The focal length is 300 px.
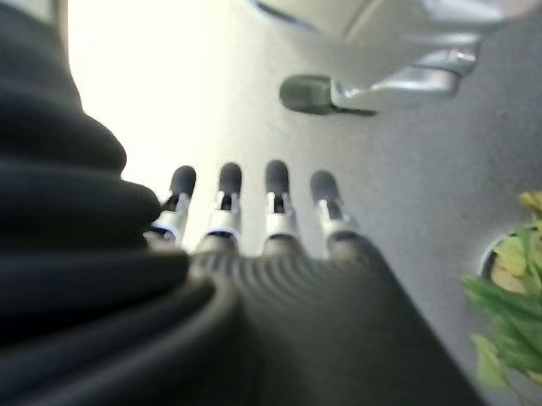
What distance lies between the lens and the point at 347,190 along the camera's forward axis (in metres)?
0.569

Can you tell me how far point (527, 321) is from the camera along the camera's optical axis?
39.0cm

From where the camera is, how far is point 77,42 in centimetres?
46.3

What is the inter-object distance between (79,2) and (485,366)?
87.1 cm

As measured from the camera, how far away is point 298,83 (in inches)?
20.19

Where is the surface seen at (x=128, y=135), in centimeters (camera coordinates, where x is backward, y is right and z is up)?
(-50.1, -24.6, 11.8)

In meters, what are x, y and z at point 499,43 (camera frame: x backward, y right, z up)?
(-0.548, 0.383, 0.270)

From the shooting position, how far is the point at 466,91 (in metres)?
0.555

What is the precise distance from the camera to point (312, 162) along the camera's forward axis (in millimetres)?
552

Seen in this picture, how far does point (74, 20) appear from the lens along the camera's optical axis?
1.507 feet

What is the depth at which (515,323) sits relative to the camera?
40.1 centimetres
